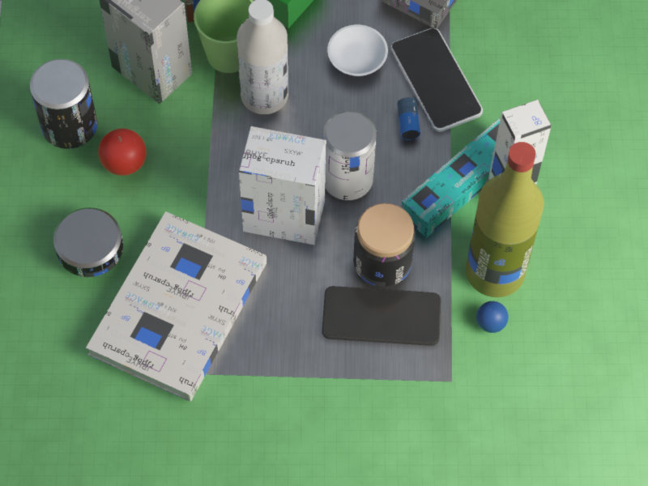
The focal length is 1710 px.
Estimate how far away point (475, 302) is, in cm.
214.6
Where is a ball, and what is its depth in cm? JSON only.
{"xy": [492, 317], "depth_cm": 209.5}
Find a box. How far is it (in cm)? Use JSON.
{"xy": [283, 185], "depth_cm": 205.1}
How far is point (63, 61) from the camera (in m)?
2.169
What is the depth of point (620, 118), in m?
2.267
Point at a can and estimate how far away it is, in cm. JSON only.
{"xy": [64, 104], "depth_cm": 214.1}
